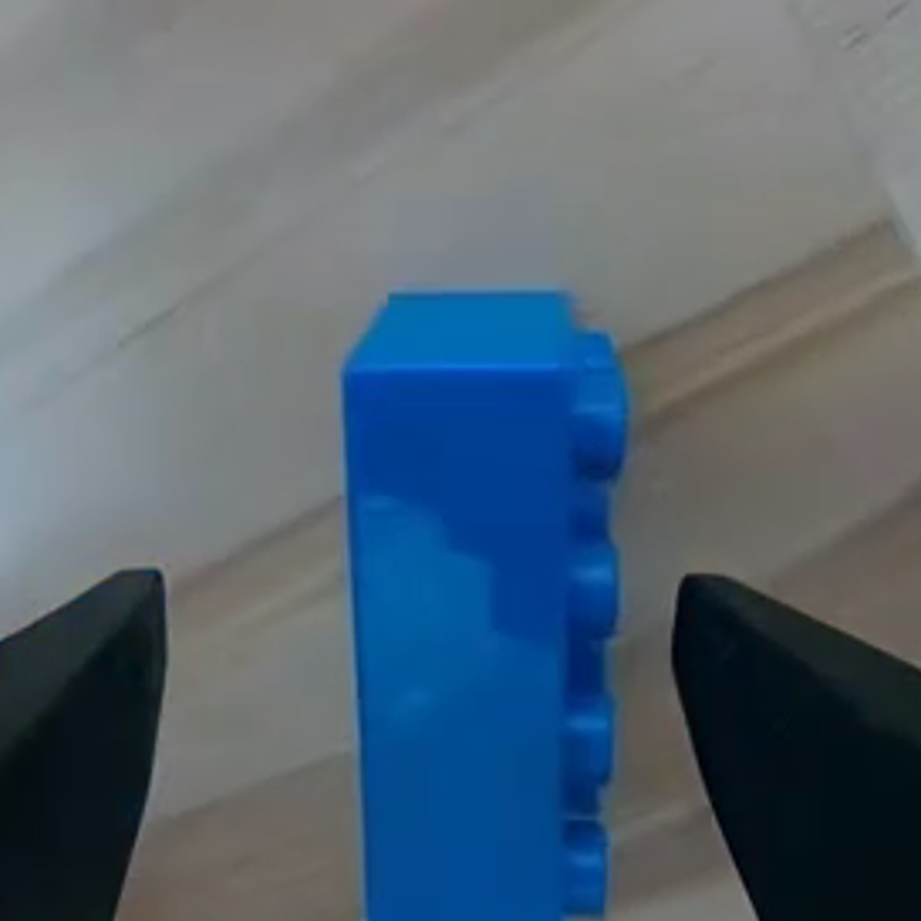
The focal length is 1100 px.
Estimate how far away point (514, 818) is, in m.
0.111
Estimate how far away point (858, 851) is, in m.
0.079
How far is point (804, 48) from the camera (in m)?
0.106
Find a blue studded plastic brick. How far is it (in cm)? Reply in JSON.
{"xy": [480, 379], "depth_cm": 9.7}
